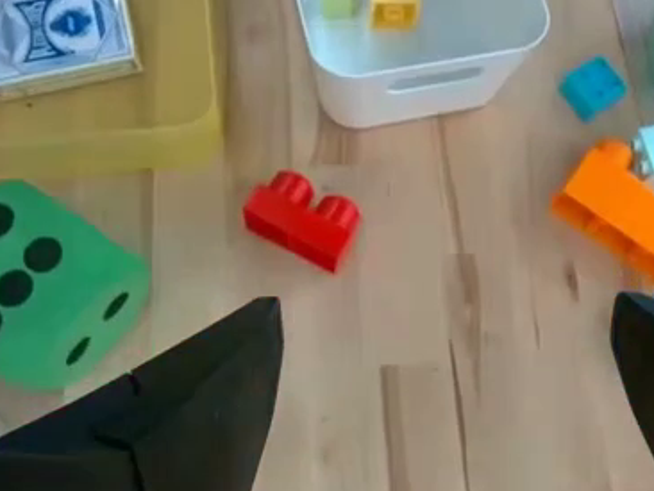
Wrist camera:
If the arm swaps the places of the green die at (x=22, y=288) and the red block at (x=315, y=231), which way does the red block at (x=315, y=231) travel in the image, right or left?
Left.

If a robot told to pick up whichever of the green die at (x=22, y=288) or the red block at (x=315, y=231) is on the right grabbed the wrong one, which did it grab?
The green die.

